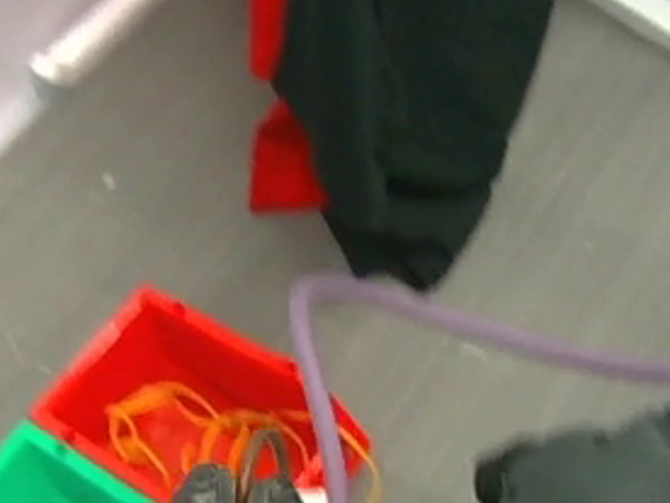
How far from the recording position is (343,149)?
0.61m

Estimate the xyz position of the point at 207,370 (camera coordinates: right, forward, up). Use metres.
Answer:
(-0.088, 0.704, -0.081)

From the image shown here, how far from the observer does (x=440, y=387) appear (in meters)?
0.73

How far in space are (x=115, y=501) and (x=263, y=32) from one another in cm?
29.7

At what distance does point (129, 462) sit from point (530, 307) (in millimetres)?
302

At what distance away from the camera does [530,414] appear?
71.0 centimetres

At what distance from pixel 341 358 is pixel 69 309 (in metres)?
0.21

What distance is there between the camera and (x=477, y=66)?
2.653ft

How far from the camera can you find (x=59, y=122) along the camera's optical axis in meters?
0.90

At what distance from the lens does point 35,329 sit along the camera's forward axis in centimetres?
77.7

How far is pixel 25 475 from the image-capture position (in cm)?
64.5

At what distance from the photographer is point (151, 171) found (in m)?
0.86

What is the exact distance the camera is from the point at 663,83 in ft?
2.89

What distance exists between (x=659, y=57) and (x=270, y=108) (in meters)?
0.32

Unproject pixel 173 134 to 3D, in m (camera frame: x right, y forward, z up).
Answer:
(-0.137, 0.885, 0.096)

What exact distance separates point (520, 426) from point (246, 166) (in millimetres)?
310

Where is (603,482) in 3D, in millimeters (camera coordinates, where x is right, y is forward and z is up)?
(90, 357, -79)
